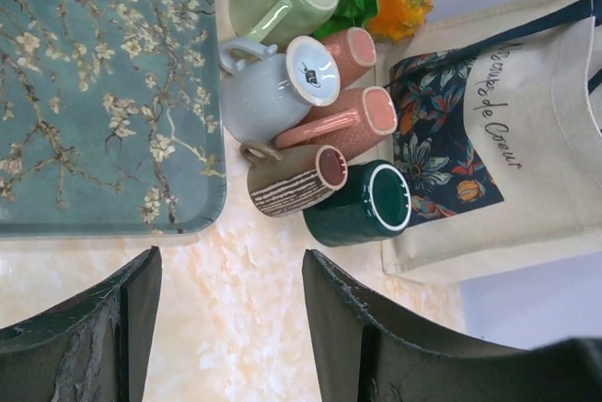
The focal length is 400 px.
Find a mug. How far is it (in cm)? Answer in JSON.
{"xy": [295, 174], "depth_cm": 36.1}
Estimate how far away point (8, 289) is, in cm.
27.5
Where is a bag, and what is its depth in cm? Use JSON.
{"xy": [502, 155], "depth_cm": 38.6}
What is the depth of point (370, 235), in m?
0.405
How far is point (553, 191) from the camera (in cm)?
36.8
